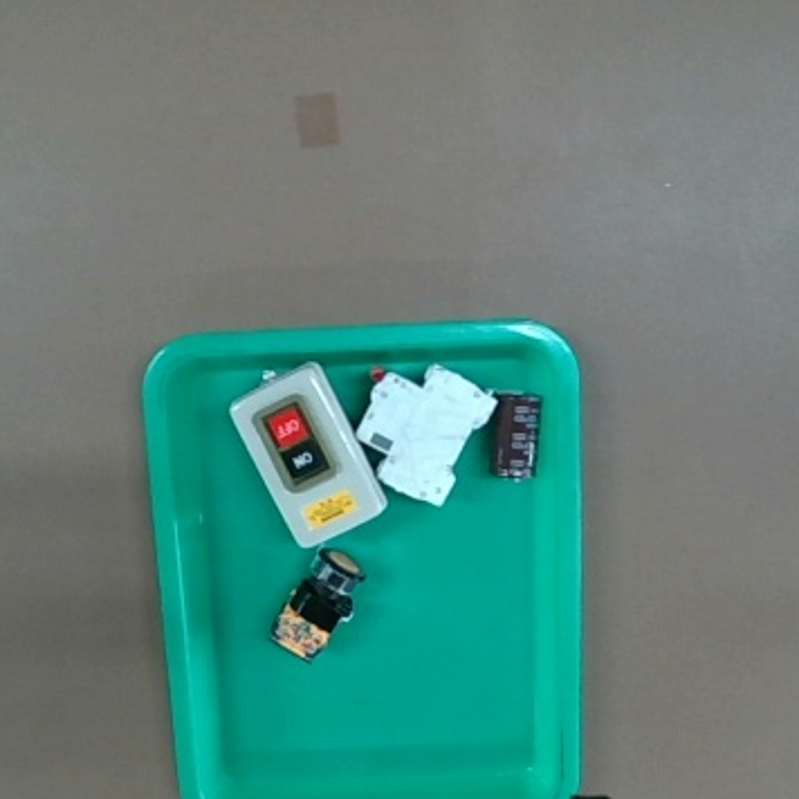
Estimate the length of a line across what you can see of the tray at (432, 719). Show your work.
Actual size ≈ 26.6 cm
Edge pixels: (159, 587), (579, 571)
Size in pixels = sqrt((579 - 159)^2 + (587 - 571)^2) = 420 px
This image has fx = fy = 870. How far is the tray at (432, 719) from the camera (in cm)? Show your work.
Distance from the camera = focal length * actual size / size in pixels = 870 * 26.6 / 420 = 55.1 cm
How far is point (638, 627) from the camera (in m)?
0.58
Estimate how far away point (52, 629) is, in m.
0.59
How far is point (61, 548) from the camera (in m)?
0.58
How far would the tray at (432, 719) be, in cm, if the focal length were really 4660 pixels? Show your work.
Distance from the camera = focal length * actual size / size in pixels = 4660 * 26.6 / 420 = 295.1 cm
